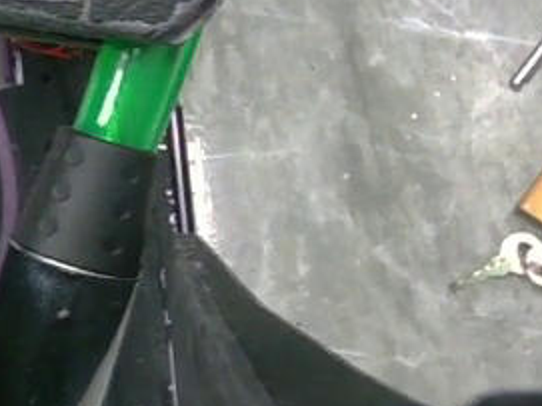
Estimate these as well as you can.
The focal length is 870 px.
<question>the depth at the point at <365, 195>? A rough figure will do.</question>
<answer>roughly 450 mm</answer>
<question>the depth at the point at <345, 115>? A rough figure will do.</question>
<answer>roughly 454 mm</answer>
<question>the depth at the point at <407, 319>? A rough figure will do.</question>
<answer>roughly 442 mm</answer>
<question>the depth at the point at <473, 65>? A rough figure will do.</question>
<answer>roughly 444 mm</answer>
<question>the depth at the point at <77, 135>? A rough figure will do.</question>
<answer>roughly 126 mm</answer>
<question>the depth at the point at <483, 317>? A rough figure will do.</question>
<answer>roughly 436 mm</answer>
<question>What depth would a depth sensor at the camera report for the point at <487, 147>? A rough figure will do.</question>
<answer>roughly 440 mm</answer>
